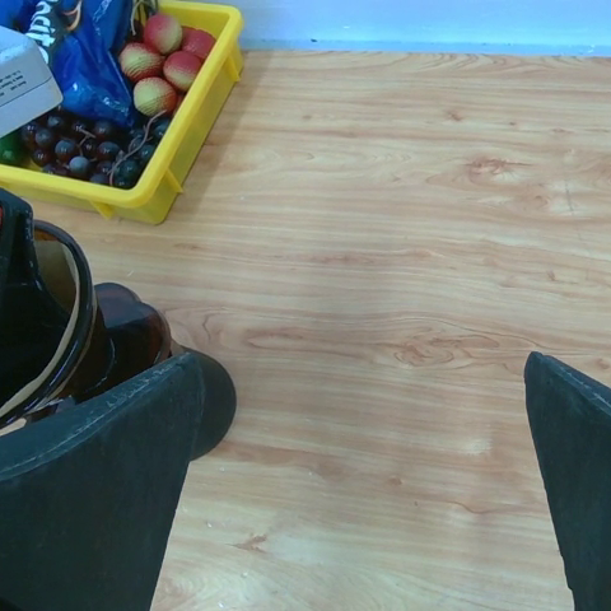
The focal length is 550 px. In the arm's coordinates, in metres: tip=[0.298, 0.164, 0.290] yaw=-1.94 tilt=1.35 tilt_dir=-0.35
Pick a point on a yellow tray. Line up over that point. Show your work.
Yellow tray: pixel (141, 203)
Where the gripper would land: (399, 500)
Offset right in the picture ≈ -0.211 m
Offset up in the picture ≈ 0.237 m
Picture right, in the arm's axes = (cos(yaw), sin(yaw)) = (cos(-1.94), sin(-1.94)) = (-0.361, -0.933)
Picture up, in the arm's axes = (-sin(yaw), cos(yaw)) = (0.933, -0.361)
Move = offset right × picture right + offset up × picture up = -0.211 × (-0.361, -0.933) + 0.237 × (0.933, -0.361) = (0.297, 0.111) m
Goal = tip + move = (0.298, 0.164) + (0.297, 0.111) = (0.595, 0.275) m
Length of the move = √(0.297² + 0.111²) = 0.317 m
Lined up before the move (within 0.02 m)? 0.317 ≥ 0.02, so no
